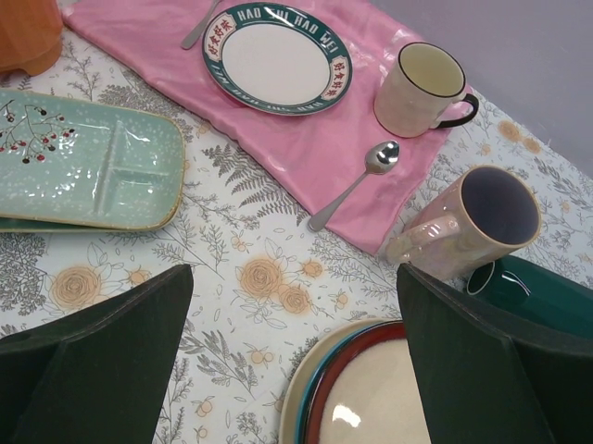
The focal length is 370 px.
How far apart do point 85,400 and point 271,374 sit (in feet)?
0.932

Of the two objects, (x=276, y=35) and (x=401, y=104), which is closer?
(x=401, y=104)

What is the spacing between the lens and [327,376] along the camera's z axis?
303 millimetres

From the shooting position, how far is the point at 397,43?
540 millimetres

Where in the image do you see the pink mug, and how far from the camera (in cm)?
(468, 223), 31.6 cm

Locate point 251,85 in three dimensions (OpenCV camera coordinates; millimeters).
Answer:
(-58, -179, 461)

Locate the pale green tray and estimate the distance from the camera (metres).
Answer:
(84, 162), 0.353 metres

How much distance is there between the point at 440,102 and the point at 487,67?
213 mm

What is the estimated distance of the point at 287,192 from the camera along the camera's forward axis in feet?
1.382

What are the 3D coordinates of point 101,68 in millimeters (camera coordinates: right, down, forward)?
(-235, -189, 433)

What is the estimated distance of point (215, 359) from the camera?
333 millimetres

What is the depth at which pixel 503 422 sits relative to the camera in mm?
72

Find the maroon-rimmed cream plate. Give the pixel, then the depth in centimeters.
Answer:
(366, 407), 30.6 centimeters

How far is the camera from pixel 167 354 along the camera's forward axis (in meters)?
0.121

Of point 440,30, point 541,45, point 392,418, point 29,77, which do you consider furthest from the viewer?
point 440,30

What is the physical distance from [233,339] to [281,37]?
1.344 feet

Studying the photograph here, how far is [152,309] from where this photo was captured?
0.355 feet

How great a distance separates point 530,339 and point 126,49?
19.89 inches

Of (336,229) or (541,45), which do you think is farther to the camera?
(541,45)

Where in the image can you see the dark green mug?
[537,291]

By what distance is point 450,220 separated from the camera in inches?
12.88
